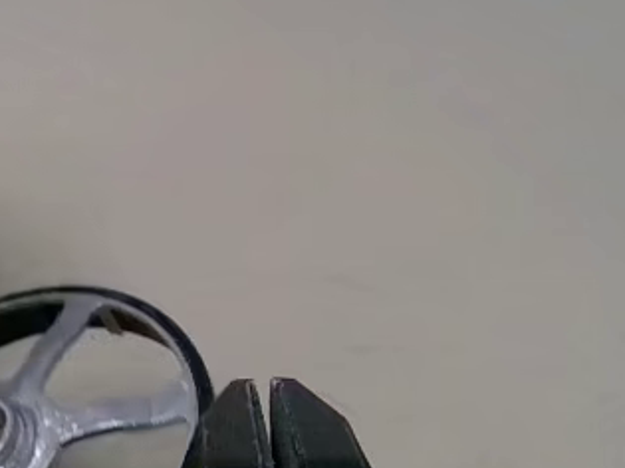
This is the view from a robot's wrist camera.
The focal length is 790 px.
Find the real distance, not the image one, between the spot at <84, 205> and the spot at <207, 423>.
195 mm
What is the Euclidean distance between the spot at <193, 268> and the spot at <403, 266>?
70 mm
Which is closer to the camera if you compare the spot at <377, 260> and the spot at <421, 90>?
The spot at <377, 260>
